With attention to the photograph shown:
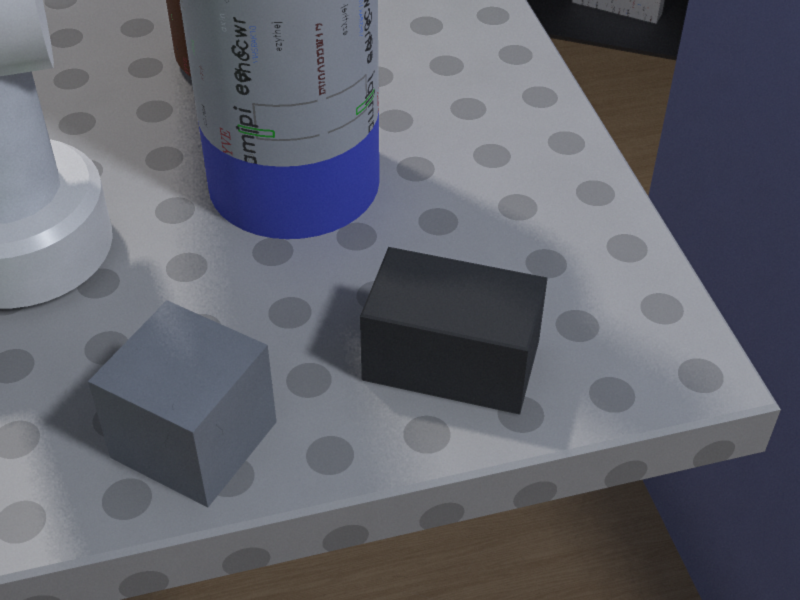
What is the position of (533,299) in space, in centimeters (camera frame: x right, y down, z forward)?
(4.8, 0.0, 42.7)

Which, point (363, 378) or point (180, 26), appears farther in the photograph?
point (180, 26)

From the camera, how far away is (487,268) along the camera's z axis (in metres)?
0.438

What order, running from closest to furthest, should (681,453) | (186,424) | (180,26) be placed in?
(186,424) < (681,453) < (180,26)

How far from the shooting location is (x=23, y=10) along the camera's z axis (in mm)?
391

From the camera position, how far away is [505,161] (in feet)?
1.764

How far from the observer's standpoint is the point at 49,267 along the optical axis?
461 millimetres

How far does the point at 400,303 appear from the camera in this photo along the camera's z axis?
425 millimetres

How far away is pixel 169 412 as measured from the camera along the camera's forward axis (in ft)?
1.259

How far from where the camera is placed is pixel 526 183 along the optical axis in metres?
0.527

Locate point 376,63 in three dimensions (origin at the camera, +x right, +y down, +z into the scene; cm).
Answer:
(-0.9, -9.4, 47.4)

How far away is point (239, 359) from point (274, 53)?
0.380 ft

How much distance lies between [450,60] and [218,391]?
0.869 ft

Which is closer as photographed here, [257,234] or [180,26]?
[257,234]

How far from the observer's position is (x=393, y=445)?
428mm

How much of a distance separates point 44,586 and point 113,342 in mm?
102

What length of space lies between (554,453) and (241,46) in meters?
0.186

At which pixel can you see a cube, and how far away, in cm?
(185, 401), 38.7 cm
